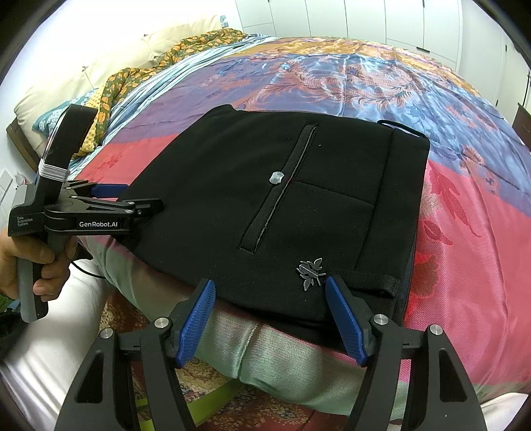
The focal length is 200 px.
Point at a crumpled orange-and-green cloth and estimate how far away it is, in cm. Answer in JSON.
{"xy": [139, 79], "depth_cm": 59.5}
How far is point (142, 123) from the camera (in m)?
0.44
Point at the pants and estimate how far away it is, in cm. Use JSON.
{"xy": [282, 206], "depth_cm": 13.9}
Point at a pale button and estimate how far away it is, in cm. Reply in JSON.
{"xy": [276, 177], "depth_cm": 15.2}
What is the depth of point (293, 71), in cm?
43.1
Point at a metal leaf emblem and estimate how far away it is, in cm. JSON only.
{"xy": [312, 269], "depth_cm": 11.8}
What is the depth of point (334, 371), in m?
0.10
